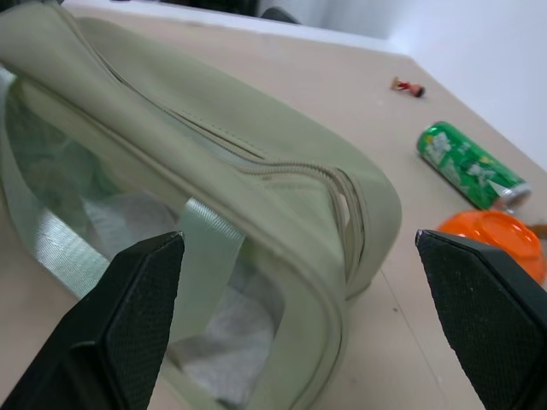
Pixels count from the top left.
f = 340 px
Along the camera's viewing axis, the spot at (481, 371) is 3 inches out.
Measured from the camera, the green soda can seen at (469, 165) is 16 inches away.
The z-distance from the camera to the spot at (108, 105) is 6 inches.
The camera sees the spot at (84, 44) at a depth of 6 inches.
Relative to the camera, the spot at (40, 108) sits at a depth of 6 inches.
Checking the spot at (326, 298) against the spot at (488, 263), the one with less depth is the spot at (488, 263).
